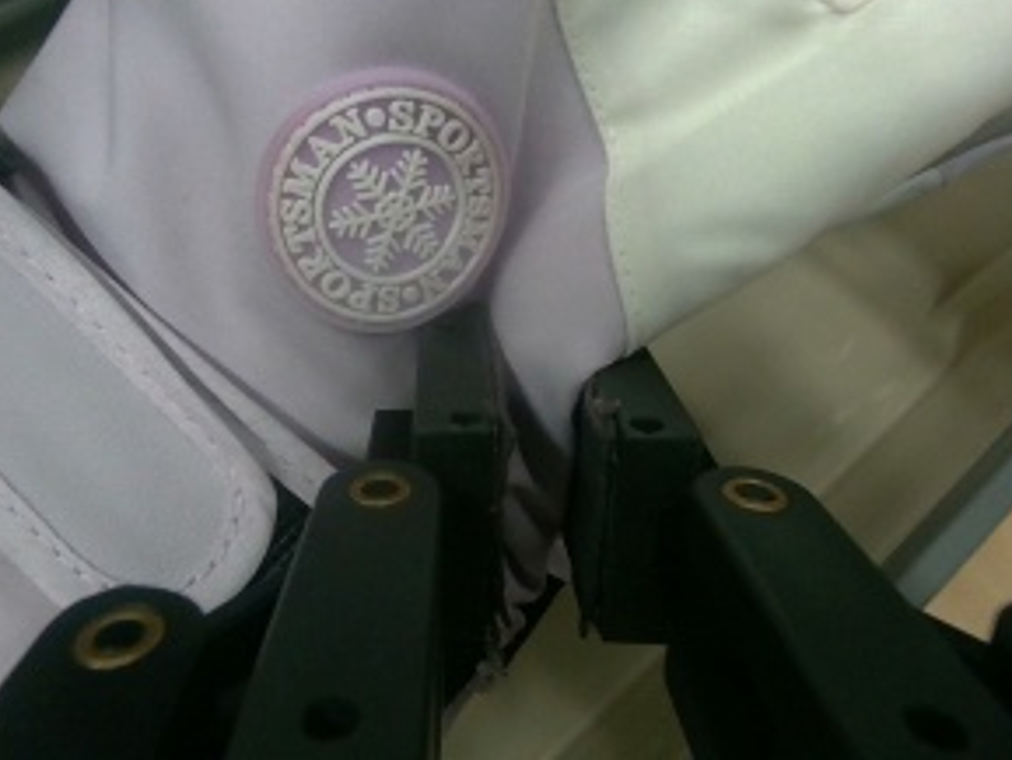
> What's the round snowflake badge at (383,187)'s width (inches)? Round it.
1 inch wide.
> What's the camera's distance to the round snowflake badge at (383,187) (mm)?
The depth is 80 millimetres.
